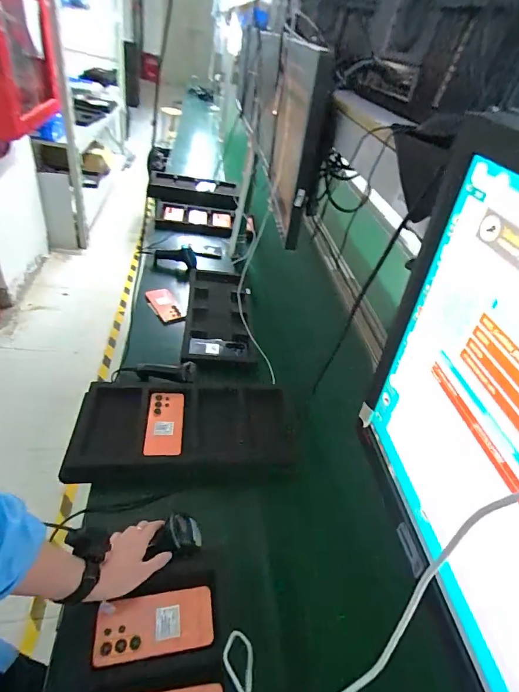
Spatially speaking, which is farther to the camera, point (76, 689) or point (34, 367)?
point (34, 367)

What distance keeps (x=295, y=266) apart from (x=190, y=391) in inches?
22.22

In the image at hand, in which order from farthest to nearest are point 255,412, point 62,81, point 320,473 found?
1. point 62,81
2. point 255,412
3. point 320,473

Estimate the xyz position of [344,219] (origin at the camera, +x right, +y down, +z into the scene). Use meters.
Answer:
(0.183, -0.271, 0.782)

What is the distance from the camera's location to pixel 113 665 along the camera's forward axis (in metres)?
0.506

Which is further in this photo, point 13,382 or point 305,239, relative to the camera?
point 13,382

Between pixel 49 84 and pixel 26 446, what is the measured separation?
6.197 ft

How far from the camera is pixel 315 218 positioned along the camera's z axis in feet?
2.553

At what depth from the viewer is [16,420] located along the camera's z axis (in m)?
1.588

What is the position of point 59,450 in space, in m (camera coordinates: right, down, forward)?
(-0.846, 0.443, 1.542)

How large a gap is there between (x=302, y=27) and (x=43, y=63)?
1688 mm

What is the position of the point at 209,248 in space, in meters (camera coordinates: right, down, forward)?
(-0.211, -0.410, 1.529)

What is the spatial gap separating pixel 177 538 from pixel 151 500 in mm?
130

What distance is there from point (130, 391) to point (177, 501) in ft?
0.902

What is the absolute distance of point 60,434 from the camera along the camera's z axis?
1.590 meters

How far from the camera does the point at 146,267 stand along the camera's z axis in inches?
55.52

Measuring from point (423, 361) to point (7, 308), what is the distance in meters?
2.311

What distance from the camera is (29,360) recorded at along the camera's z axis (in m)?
1.829

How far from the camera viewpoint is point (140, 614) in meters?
0.553

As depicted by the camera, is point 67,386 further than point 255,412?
Yes

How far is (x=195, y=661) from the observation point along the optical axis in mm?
525

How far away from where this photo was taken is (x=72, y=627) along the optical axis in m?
0.524

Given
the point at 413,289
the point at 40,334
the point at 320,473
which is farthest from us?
the point at 40,334
